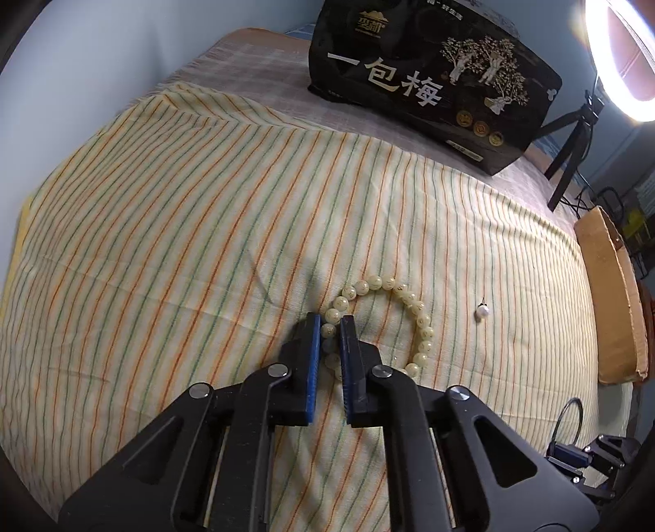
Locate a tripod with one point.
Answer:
(573, 156)

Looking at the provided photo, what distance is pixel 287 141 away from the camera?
0.16m

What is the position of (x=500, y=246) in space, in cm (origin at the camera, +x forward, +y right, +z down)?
(17.4, 14.3, -1.0)

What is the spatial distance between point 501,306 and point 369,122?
19.3 centimetres

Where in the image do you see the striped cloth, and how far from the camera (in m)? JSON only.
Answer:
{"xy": [164, 246], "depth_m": 0.113}

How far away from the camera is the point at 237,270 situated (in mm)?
118

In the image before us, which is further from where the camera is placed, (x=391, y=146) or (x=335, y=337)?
(x=391, y=146)

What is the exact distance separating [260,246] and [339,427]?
9.8 centimetres

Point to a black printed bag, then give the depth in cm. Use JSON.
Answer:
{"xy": [430, 82], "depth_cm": 17.6}

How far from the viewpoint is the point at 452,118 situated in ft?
0.64

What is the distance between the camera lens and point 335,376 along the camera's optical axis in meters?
0.11

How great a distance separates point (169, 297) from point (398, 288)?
0.12 meters

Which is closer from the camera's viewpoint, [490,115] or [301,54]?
[490,115]

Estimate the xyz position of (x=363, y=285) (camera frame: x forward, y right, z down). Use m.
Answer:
(0.130, 0.018, 0.014)

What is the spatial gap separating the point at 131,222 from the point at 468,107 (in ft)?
0.93

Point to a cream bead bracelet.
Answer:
[414,309]

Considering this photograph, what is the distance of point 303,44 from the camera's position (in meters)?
0.29

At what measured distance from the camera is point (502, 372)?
12.6cm

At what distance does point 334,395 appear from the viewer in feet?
0.34

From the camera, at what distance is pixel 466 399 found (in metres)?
0.06

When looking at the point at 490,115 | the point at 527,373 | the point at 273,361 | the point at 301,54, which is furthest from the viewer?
the point at 301,54
